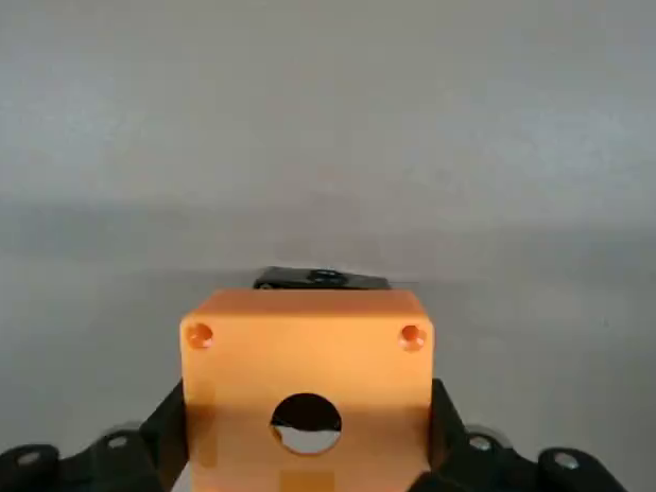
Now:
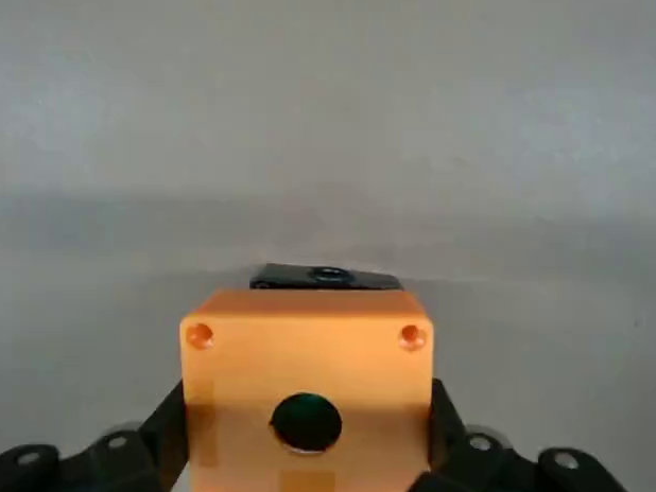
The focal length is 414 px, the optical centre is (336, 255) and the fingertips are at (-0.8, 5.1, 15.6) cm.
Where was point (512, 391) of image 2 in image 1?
[498, 389]
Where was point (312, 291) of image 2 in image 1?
[314, 290]
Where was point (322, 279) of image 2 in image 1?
[319, 280]
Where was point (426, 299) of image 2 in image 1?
[424, 299]
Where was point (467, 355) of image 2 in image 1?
[457, 353]
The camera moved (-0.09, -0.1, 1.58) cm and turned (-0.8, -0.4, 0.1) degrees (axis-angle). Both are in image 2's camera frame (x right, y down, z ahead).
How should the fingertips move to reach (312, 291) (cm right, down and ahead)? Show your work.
Match in image 1: (314, 290)
Lens distortion: small
Corrected for the turn = (314, 290) rotated by (0.8, 0.4, -0.1) degrees = (317, 284)
Disparity in y = 284 − 291 = -7 px, too small to triangulate
Depth ≈ 15.4 cm
Right of the camera = (x − centre x) × depth / focal length = (312 − 336) × 15.4 / 414 = -0.9 cm
Down from the camera = (y − centre y) × depth / focal length = (291 − 255) × 15.4 / 414 = 1.3 cm
From the fingertips = (right, down, depth) − fingertips = (-0.9, 1.3, 15.4) − (-0.8, 5.1, 15.6) = (-0.1, -3.8, -0.2) cm
Would the fingertips close on that exact spot? no
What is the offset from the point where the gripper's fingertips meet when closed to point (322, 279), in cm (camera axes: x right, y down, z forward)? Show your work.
Match in image 1: (319, 280)
Lens distortion: small
Corrected for the turn = (319, 280) rotated by (0.8, 0.4, -0.1) degrees = (322, 274)
Disparity in y = 274 − 279 = -5 px, too small to triangulate
Depth ≈ 19.6 cm
Right of the camera = (x − centre x) × depth / focal length = (322 − 336) × 19.6 / 414 = -0.7 cm
Down from the camera = (y − centre y) × depth / focal length = (279 − 255) × 19.6 / 414 = 1.1 cm
From the fingertips = (right, down, depth) − fingertips = (-0.7, 1.1, 19.6) − (-0.8, 5.1, 15.6) = (0.1, -4.0, 4.0) cm
Would the fingertips close on that exact spot? no
